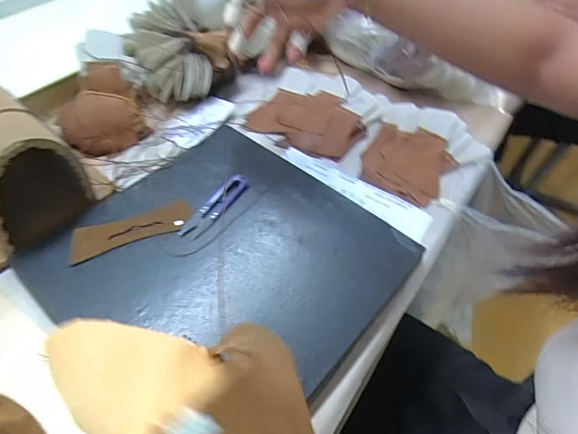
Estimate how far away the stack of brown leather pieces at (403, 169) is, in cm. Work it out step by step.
Opposite edges: (361, 154), (439, 191)
True span ≈ 11.4 cm
Apparent span = sqrt((439 - 361)^2 + (191 - 154)^2) = 86 px
Focal length ≈ 410 px
Distance = focal length * true span / apparent span = 410 * 11.4 / 86 = 54.3 cm
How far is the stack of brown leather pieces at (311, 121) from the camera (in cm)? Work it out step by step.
Opposite edges: (267, 102), (360, 140)
True span ≈ 14.4 cm
Apparent span = sqrt((360 - 267)^2 + (140 - 102)^2) = 100 px
Distance = focal length * true span / apparent span = 410 * 14.4 / 100 = 59.0 cm
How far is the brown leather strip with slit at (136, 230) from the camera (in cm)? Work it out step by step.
Opposite edges: (69, 249), (191, 208)
True span ≈ 13.8 cm
Apparent span = sqrt((191 - 69)^2 + (249 - 208)^2) = 129 px
Distance = focal length * true span / apparent span = 410 * 13.8 / 129 = 43.9 cm
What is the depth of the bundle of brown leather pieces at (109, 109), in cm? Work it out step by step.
Opposite edges: (102, 62), (102, 156)
True span ≈ 12.2 cm
Apparent span = 156 - 62 = 94 px
Distance = focal length * true span / apparent span = 410 * 12.2 / 94 = 53.2 cm
